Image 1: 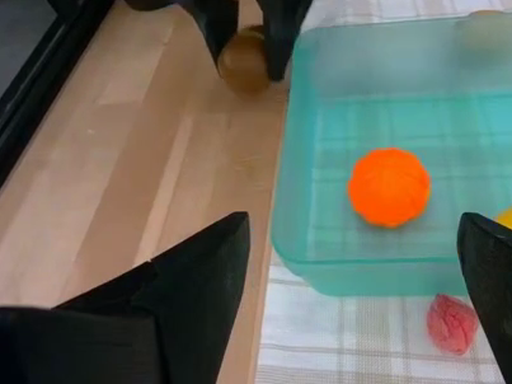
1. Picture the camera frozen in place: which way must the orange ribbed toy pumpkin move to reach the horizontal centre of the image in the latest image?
left
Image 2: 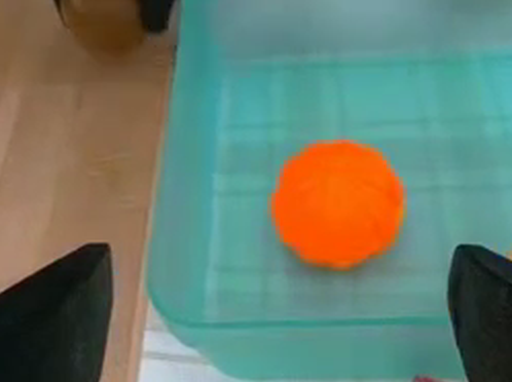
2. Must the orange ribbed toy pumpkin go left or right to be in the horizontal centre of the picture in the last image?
left
